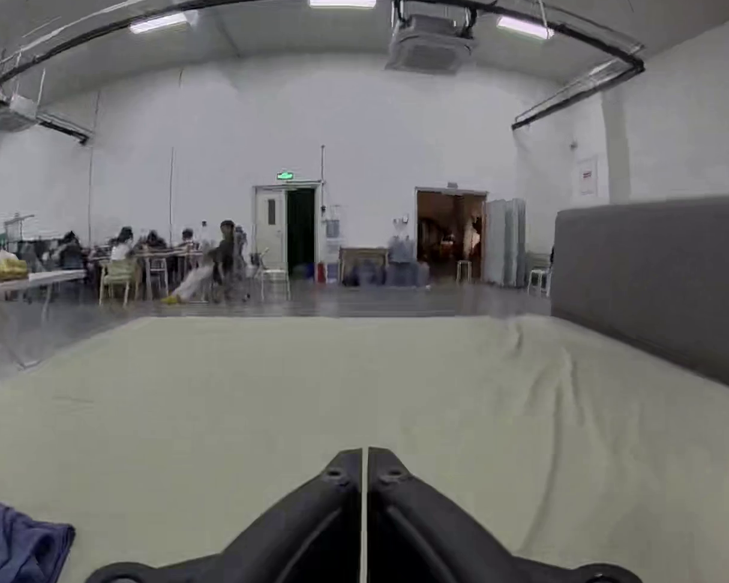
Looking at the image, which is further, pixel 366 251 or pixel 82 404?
pixel 366 251

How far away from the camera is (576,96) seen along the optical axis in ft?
15.673

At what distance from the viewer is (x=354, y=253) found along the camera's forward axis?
674.5cm

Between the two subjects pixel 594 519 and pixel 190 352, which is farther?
pixel 190 352

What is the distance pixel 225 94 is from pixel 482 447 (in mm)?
8206

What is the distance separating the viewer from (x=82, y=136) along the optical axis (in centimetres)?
591.4

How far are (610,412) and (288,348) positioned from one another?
0.880 meters

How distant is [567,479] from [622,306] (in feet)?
2.962

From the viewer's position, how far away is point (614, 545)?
243 mm

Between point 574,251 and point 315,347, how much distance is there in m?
1.132

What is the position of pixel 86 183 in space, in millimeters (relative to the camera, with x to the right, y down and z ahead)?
(-6800, -2709, 6306)

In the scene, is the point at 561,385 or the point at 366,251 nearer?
the point at 561,385

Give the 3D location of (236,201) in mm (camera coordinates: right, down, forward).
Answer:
(-2705, -1922, 6798)

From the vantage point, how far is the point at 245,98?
647.3 cm

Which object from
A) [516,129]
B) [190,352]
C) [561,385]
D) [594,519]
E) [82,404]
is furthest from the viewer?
[516,129]

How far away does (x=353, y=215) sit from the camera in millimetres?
7053

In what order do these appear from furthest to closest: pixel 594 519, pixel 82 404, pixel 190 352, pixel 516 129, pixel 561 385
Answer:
pixel 516 129 → pixel 190 352 → pixel 561 385 → pixel 82 404 → pixel 594 519

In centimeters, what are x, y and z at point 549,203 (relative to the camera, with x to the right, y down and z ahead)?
(445.2, -215.0, 730.5)

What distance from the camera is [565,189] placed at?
7.264 m

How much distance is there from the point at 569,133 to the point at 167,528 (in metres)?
9.686

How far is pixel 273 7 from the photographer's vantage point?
4712 mm

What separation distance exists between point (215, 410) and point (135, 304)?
16.286 ft

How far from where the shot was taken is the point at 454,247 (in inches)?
314.04
